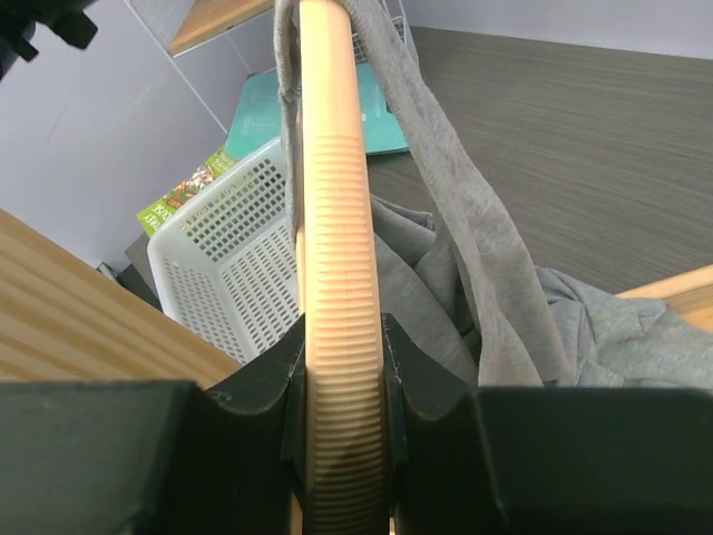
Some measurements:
Given the point at (210, 242) and the point at (320, 243), return the one closer to the camera.
point at (320, 243)

the depth at the point at (98, 451), in mm? Number only.
31

What is the distance between the camera and the point at (186, 487), in mm? Number only.
44

Tell me the distance between the camera and the point at (304, 479). (Unit: mm) Number only.
89

Straight-line distance, the point at (530, 25) to the point at (210, 242), in mm? Number only.
613

From the camera's point of view, is the point at (547, 58) more than 1000 mm away?
no

From where this photo was taken, how far away is the point at (530, 25), in mm? Number only.
693

